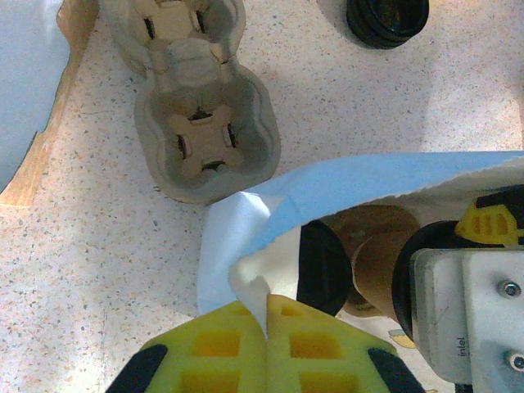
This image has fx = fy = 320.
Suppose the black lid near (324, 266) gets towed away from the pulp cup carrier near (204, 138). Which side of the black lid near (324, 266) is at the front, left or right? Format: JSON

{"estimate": "right"}

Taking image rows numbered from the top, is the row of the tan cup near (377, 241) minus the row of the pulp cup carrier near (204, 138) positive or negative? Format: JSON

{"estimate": "positive"}

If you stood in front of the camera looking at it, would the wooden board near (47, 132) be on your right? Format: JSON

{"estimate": "yes"}

